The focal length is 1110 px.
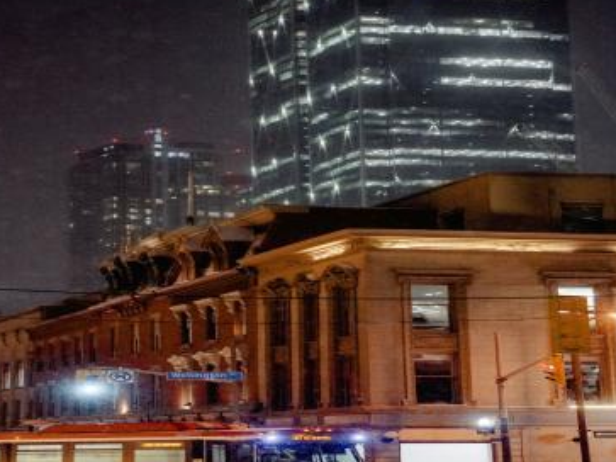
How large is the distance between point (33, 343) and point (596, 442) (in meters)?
40.0

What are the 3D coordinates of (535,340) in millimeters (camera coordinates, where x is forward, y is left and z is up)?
(46100, -9315, -4501)

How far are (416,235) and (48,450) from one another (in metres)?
16.8

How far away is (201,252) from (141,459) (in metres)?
20.2

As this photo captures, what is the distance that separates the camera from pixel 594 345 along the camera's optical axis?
4725 cm

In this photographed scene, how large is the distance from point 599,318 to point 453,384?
6.87 m

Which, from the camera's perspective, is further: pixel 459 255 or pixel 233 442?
pixel 459 255

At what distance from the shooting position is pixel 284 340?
4952cm

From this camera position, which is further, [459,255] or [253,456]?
[459,255]

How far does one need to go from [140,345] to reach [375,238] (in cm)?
2015

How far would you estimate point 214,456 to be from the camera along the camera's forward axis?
36.5m

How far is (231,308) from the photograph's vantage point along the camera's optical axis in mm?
52569

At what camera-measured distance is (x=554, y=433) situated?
150 feet

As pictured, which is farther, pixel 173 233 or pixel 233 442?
pixel 173 233

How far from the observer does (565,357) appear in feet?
156

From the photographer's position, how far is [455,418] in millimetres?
44989

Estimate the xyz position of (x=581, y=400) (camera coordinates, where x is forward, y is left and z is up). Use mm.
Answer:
(41263, -10013, -6207)

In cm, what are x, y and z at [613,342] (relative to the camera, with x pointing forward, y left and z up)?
(4705, -1272, -465)

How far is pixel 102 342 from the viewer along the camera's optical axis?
210 ft

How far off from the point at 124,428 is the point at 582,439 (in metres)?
17.1

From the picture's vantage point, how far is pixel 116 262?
64489mm

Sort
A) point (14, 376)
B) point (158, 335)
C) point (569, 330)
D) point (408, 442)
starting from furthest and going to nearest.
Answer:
1. point (14, 376)
2. point (158, 335)
3. point (408, 442)
4. point (569, 330)

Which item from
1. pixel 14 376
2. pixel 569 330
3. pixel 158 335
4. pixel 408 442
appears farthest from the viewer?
pixel 14 376
